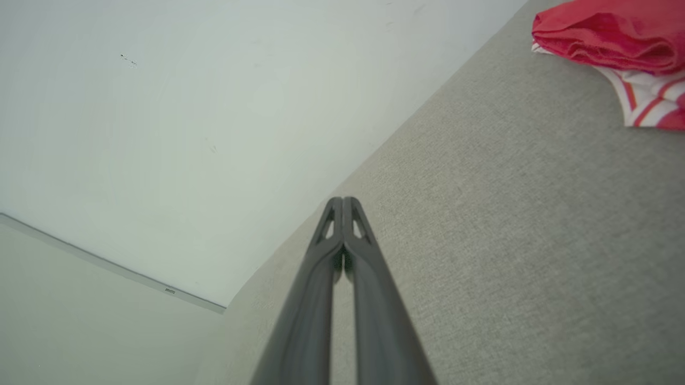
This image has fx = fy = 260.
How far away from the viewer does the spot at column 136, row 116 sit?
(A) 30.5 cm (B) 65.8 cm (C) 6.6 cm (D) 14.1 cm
(B)
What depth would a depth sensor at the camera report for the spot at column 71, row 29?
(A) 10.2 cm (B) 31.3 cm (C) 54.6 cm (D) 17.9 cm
(C)
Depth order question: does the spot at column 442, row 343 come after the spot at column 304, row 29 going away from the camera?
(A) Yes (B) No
(B)
